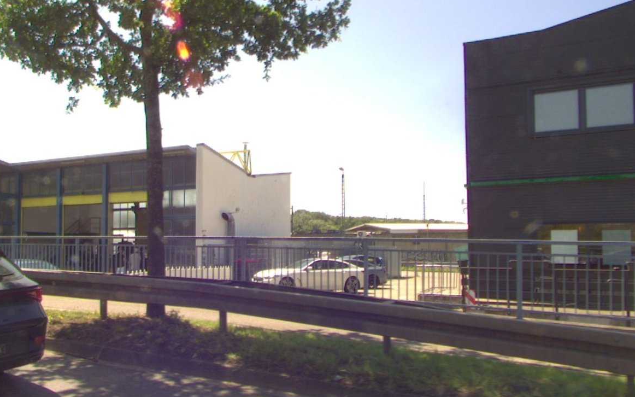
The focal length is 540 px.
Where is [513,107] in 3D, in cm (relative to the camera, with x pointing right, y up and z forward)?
(525, 236, 1571)

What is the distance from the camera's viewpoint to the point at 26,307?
4.44m

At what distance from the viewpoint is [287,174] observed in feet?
110

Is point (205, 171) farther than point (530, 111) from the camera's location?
Yes

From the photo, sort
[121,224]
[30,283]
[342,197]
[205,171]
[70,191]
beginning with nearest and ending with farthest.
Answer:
1. [30,283]
2. [205,171]
3. [70,191]
4. [121,224]
5. [342,197]

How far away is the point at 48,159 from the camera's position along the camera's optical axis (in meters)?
26.1

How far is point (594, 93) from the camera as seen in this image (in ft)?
49.8

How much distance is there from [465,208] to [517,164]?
1.72 m

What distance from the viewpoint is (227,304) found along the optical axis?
19.2 feet

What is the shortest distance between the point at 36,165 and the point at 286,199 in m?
14.6

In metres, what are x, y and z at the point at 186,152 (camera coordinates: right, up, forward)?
(-6.06, 2.04, 24.12)

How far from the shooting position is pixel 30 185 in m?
29.9

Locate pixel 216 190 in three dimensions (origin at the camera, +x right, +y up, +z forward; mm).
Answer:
(-4849, 390, 25000)

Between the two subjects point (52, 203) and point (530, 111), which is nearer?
point (530, 111)

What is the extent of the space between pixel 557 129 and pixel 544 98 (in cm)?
88

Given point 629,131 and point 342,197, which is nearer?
point 629,131

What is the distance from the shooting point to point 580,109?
1531 centimetres

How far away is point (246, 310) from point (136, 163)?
21417 millimetres

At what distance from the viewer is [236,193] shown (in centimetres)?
2694

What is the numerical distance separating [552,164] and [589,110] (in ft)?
5.19

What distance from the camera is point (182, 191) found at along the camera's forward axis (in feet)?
79.7

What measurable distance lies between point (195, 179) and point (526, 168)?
1386 centimetres

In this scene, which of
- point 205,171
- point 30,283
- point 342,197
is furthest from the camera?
point 342,197
